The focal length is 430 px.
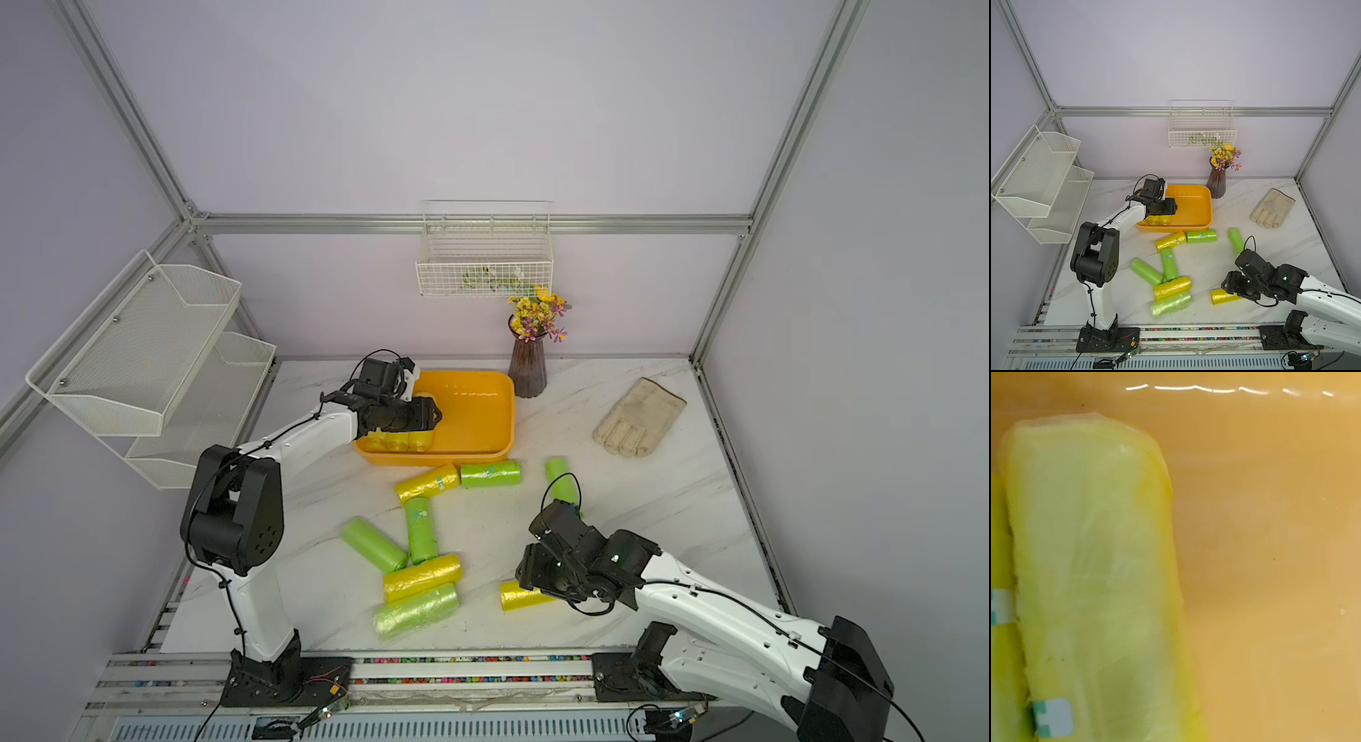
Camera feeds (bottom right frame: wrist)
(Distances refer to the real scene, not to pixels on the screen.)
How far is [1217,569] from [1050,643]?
0.265ft

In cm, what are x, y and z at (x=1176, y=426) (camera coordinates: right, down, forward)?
(0.2, -5.4, 20.0)

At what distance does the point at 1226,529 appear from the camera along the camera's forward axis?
0.641 ft

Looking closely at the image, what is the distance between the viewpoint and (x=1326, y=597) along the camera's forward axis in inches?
7.70

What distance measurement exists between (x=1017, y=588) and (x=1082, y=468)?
0.038m

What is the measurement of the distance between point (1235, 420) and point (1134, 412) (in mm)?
44

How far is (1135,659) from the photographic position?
136mm

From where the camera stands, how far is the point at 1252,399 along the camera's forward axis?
20.6cm

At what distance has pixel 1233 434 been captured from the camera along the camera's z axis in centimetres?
20.3

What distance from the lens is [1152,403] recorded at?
0.200 meters

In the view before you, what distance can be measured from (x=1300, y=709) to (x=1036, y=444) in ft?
0.459

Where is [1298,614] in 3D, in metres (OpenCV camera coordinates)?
(0.057, 0.025, 0.193)

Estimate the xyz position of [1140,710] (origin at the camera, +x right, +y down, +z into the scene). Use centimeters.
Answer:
(-0.9, 4.3, 13.4)

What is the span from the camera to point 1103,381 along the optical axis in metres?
0.195

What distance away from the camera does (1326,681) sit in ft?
0.619

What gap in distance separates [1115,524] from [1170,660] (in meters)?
0.043

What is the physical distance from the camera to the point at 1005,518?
14.9 cm
